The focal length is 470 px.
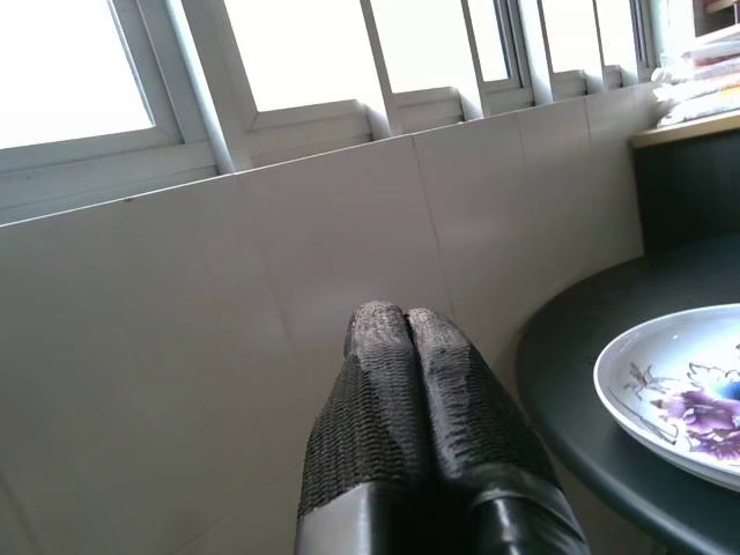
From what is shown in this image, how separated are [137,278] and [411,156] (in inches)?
11.20

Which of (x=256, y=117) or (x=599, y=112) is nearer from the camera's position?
(x=256, y=117)

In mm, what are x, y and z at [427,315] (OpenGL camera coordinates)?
(10, -7, -86)

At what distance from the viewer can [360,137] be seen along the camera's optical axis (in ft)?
1.772

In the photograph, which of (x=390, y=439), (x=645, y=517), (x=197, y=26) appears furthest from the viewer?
(x=197, y=26)

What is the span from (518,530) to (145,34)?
459mm

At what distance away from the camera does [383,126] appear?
1.736 ft

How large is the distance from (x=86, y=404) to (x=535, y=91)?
0.785m

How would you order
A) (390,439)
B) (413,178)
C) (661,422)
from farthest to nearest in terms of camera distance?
(413,178), (661,422), (390,439)

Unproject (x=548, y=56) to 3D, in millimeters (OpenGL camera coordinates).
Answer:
(296, 366, -774)

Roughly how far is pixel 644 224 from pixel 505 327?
0.463 m

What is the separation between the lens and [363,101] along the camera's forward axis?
0.536 m

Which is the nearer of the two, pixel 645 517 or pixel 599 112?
pixel 645 517

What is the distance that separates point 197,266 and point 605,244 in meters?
0.687

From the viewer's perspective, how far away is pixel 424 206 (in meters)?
0.493

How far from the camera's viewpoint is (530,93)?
791mm

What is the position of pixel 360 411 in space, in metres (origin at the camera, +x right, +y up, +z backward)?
(-0.001, -0.018, -0.063)

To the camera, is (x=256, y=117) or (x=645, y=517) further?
(x=256, y=117)

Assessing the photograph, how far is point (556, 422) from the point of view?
37.3 cm

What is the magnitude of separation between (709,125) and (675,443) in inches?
26.09

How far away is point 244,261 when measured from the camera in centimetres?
36.4

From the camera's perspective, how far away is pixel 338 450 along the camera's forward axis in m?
0.061

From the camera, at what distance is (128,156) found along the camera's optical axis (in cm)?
38.4
